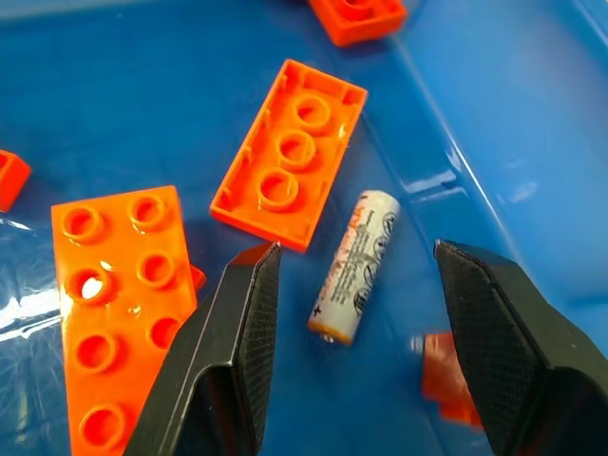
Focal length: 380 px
Give the depth of the battery at pixel x=353, y=265 relative to the camera. Give it in cm. Don't use digits.
Twelve centimetres

What's the camera depth reading for the spot at x=418, y=214? Give it in cm. Don't use digits.
Thirteen centimetres

need distance the spot at x=296, y=268 to the battery at pixel x=353, y=265
Give it in cm. Don't use digits.
Two centimetres

The spot at x=100, y=218 and the spot at x=105, y=133: which one is nearer to the camera?
The spot at x=100, y=218

